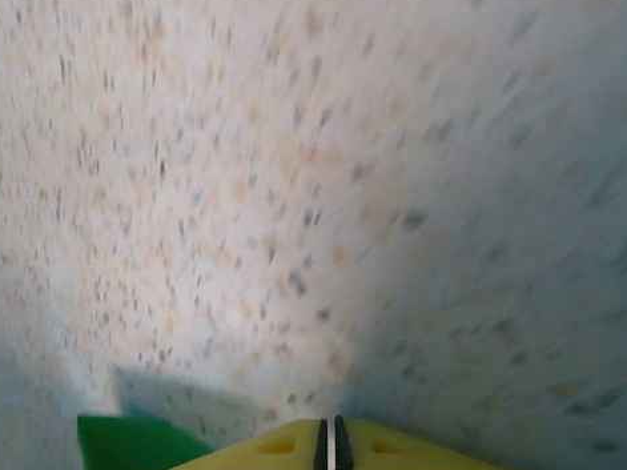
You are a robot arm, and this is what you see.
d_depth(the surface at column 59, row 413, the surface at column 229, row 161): 3.9 inches
